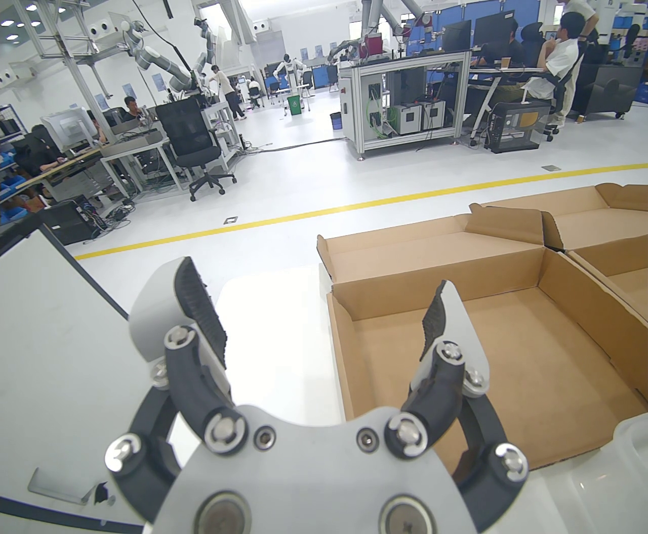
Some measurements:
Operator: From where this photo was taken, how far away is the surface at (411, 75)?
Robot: I'd estimate 2733 millimetres.
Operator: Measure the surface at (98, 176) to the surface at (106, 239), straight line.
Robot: Just about 1440 millimetres.
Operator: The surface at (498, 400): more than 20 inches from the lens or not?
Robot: No.
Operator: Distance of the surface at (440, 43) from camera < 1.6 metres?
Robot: No.
